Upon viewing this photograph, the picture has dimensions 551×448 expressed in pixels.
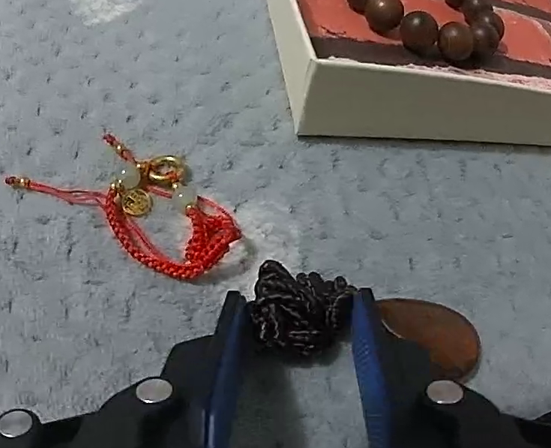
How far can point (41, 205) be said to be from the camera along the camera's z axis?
0.443ft

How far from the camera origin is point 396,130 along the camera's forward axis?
168mm

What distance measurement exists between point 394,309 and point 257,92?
100mm

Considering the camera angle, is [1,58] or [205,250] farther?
[1,58]

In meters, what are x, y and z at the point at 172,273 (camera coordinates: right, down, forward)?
(-0.029, 0.014, 0.129)

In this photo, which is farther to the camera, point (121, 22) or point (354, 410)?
point (121, 22)

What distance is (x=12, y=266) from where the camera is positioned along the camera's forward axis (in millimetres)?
122

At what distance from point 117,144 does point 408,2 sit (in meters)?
0.19

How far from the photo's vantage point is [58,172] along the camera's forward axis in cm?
14.3

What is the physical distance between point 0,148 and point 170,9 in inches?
4.29

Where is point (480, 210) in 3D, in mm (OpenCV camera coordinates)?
(77, -4, 163)

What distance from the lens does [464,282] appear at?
145mm

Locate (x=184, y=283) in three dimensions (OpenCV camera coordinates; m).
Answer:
(-0.026, 0.017, 0.131)

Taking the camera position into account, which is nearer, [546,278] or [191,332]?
[191,332]

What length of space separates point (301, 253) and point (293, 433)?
0.06 m

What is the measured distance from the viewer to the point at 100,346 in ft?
0.38

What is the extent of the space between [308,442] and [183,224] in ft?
0.24

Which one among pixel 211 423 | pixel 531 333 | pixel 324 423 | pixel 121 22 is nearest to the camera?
pixel 211 423

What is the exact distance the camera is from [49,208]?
0.14m

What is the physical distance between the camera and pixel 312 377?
121mm

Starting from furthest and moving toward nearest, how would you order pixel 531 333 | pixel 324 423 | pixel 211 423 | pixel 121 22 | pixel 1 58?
pixel 121 22, pixel 1 58, pixel 531 333, pixel 324 423, pixel 211 423

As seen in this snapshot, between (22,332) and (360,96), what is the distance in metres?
0.13

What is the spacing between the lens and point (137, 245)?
13.4cm
